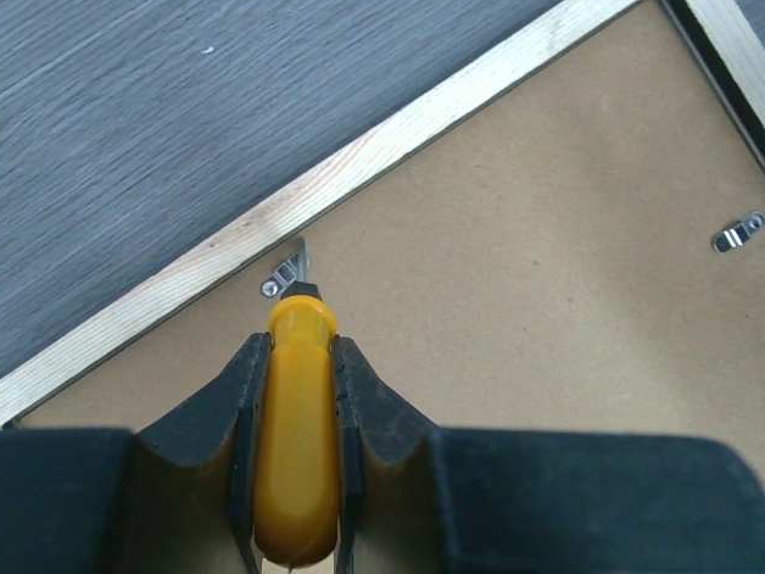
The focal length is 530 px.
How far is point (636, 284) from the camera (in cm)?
20.9
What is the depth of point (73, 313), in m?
0.22
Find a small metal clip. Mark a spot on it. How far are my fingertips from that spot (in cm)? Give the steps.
Where the fingertips would meet: pixel (297, 348), depth ~ 14.9 cm
Small metal clip: pixel (731, 238), depth ~ 20.6 cm
Ahead = object depth - fingertip depth = 20.6 - 14.9 = 5.7 cm
Right of the fingertips ~ 17.1 cm
Down from the fingertips ~ -3.6 cm
Total distance = sqrt(ahead**2 + right**2 + down**2) = sqrt(5.7**2 + 17.1**2 + (-3.6)**2) = 18.4 cm
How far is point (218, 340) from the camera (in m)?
0.21
